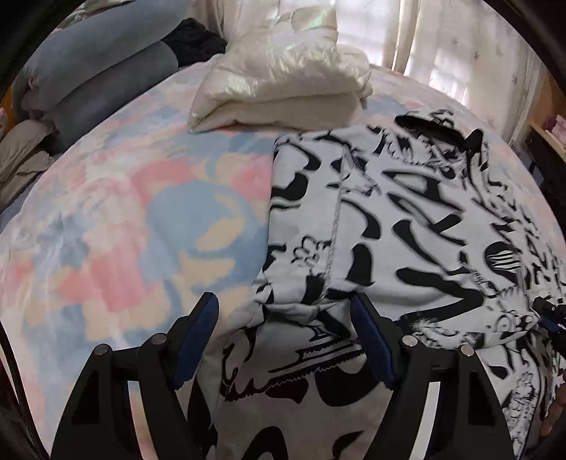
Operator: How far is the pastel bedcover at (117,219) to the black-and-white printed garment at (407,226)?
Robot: ~28.3 cm
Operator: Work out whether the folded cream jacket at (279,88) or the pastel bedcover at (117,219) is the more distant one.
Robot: The farther one is the folded cream jacket.
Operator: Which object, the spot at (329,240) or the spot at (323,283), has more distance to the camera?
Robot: Looks like the spot at (329,240).
